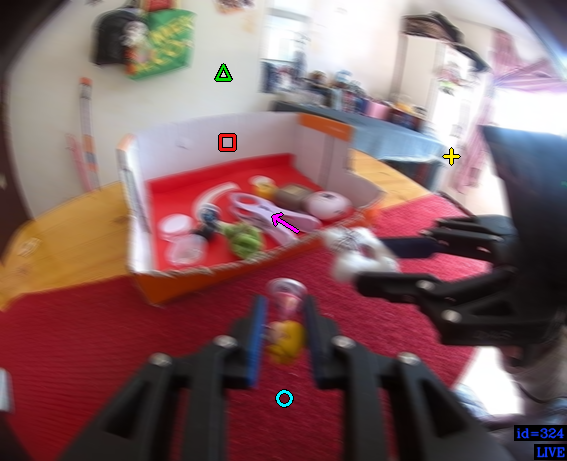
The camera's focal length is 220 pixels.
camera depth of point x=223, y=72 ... 94.7cm.
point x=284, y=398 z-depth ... 12.7cm.
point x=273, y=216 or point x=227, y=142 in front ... Point x=273, y=216.
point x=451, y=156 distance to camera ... 185.1cm.
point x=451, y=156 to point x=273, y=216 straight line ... 276.4cm.
